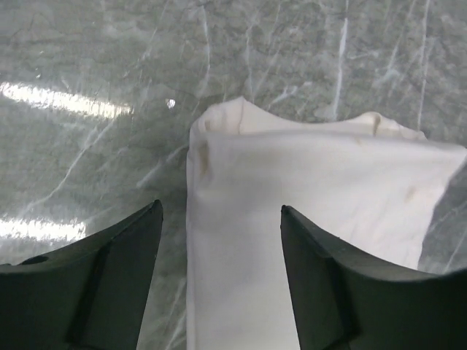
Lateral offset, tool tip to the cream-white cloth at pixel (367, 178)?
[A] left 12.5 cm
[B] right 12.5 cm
[B] right 12.5 cm

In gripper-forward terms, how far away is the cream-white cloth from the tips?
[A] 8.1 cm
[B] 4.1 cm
[A] 8.1 cm

